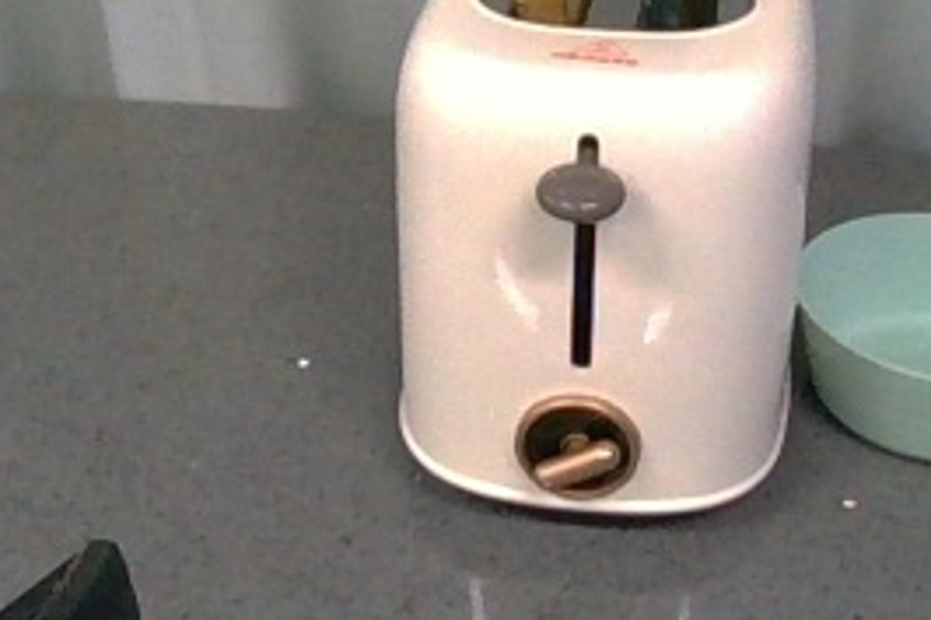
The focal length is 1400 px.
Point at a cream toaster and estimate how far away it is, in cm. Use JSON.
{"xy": [600, 180], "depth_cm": 36.7}
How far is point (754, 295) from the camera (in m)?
0.419
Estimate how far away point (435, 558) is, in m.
0.456
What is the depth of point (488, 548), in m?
0.461
